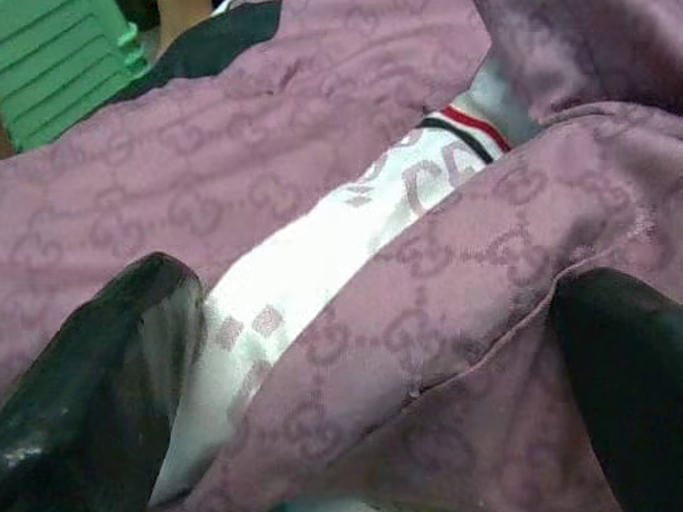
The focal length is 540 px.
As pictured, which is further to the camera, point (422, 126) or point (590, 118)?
point (422, 126)

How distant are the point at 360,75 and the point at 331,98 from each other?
0.018 m

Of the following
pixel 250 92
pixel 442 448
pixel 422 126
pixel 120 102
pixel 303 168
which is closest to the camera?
pixel 442 448

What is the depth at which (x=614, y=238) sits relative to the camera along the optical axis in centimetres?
9.5

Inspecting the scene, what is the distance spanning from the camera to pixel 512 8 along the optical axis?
12.3 cm

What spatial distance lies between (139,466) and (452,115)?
0.373ft

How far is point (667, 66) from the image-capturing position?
0.101 m

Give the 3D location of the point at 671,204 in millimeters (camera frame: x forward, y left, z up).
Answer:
(92, -55, 9)

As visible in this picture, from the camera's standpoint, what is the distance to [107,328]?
2.73 inches

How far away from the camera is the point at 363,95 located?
0.669 feet

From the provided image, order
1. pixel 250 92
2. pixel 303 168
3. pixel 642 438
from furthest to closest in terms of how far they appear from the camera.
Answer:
pixel 250 92 → pixel 303 168 → pixel 642 438

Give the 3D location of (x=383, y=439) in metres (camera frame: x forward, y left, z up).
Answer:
(0.092, -0.007, -0.031)

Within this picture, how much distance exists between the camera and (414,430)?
93 mm

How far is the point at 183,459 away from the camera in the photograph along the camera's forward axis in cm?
9.9

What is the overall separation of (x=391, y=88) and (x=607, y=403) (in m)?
0.150

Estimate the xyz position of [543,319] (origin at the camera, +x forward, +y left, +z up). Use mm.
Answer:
(93, -34, -11)

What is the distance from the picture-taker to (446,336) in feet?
0.278

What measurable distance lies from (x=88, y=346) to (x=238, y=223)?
90 millimetres

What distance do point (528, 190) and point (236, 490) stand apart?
0.072 m

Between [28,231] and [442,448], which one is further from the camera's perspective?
[28,231]

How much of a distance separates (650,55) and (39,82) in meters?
0.847

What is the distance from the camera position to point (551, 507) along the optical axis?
96 mm

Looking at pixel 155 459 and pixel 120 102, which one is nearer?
pixel 155 459
